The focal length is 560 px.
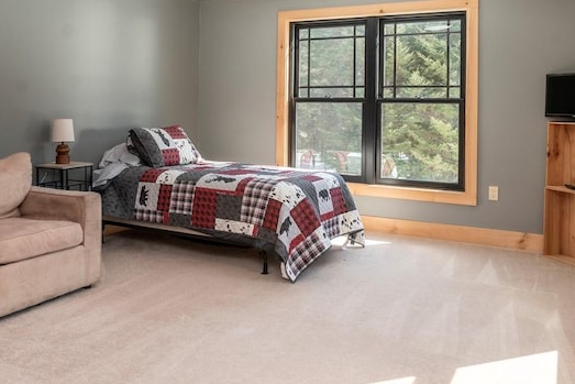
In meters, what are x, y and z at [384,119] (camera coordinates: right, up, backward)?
(0.91, 0.69, -5.37)

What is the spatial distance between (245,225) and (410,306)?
125cm

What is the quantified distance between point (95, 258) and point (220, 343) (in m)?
1.20

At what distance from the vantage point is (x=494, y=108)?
4835mm

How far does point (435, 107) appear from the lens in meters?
5.13

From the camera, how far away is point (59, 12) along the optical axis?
445 cm

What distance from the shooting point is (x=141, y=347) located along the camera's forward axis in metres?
2.63

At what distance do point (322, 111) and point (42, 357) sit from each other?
12.5 ft

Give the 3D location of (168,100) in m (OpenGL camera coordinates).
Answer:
(-1.22, 0.94, -5.74)

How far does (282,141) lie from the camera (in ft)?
19.0

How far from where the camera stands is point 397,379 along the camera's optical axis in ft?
7.83

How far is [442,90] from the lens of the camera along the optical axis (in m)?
5.10

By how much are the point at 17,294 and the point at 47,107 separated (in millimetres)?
1946

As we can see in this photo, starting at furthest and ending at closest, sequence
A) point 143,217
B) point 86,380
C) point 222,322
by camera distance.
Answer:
point 143,217
point 222,322
point 86,380

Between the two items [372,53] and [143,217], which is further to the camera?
[372,53]

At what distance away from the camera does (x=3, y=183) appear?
339 centimetres

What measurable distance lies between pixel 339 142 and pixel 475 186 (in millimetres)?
1374

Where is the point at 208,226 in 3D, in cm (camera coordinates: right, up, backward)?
(-57, -25, -408)

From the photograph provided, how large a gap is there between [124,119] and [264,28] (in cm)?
173

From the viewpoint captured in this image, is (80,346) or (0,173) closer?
(80,346)

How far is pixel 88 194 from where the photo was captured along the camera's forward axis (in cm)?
341

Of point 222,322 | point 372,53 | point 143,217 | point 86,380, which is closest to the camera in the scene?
point 86,380

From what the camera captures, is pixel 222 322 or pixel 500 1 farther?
pixel 500 1
